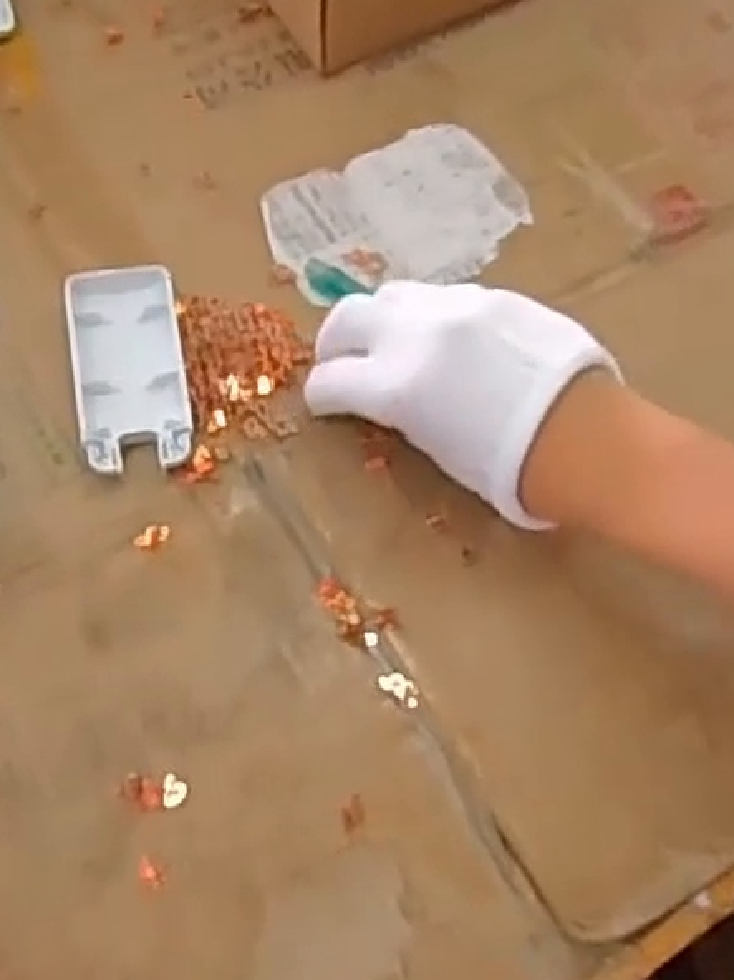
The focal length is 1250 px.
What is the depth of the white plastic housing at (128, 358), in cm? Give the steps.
Edge pixels: (95, 271), (120, 475)
True span ≈ 8.7 cm
Apparent span = √((120 - 95)² + (475 - 271)²) = 206 px
Depth = focal length × true span / apparent span = 1250 × 8.7 / 206 = 52.8 cm
